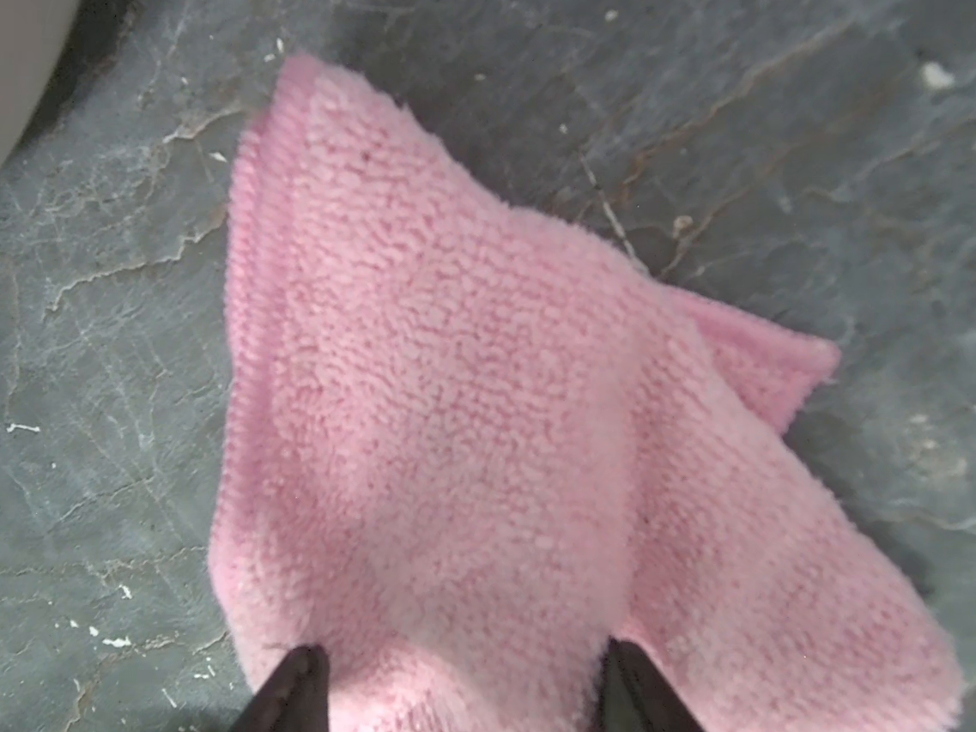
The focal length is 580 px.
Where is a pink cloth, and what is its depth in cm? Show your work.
Pixel: (440, 384)
Endpoints: (209, 569), (809, 335)
Apparent span = √((809 - 209)² + (569 - 335)²) = 644 px
Real span ≈ 11.5 cm
Depth = focal length · real span / apparent span = 580 · 11.5 / 644 = 10.4 cm
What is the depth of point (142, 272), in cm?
14.9
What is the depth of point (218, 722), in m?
0.189
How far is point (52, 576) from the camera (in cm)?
19.8
